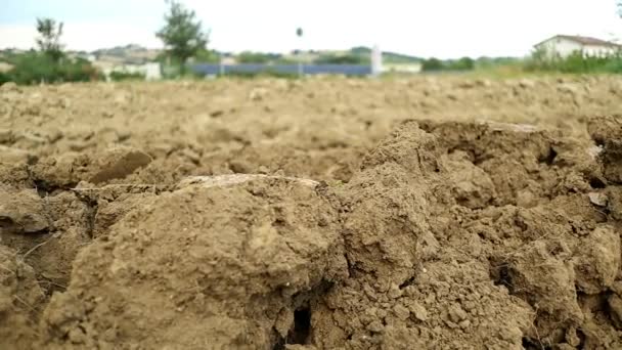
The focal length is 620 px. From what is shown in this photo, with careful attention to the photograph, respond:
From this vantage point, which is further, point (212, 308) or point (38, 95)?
point (38, 95)

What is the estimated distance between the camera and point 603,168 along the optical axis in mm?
3070

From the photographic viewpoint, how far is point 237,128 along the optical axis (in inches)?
284

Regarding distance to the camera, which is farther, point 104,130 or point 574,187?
point 104,130

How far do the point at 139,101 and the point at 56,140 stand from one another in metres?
2.00

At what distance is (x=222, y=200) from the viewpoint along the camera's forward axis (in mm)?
2004

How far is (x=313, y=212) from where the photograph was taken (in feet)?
7.02

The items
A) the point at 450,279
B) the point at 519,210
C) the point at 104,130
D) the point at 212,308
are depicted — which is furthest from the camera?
the point at 104,130

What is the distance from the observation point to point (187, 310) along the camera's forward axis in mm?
1821

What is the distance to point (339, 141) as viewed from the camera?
6.95 metres

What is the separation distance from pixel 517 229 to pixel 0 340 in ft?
6.63

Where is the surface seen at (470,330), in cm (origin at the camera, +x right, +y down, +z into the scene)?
(54, 52, 211)

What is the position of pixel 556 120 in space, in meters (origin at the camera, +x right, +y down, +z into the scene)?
(2.77, -0.62, 7.06)

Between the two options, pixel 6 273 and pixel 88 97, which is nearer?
pixel 6 273

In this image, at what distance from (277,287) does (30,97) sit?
7469 millimetres

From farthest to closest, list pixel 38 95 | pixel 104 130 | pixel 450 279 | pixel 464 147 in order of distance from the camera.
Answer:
pixel 38 95, pixel 104 130, pixel 464 147, pixel 450 279

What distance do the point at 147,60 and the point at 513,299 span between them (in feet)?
74.1

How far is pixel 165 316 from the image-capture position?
1.80 metres

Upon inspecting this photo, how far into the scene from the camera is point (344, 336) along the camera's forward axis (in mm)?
2102

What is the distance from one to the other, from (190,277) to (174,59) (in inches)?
987

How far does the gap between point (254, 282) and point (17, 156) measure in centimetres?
455

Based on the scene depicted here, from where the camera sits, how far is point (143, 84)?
1045 centimetres

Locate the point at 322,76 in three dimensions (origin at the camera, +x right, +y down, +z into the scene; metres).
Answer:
(0.24, -1.99, 12.61)
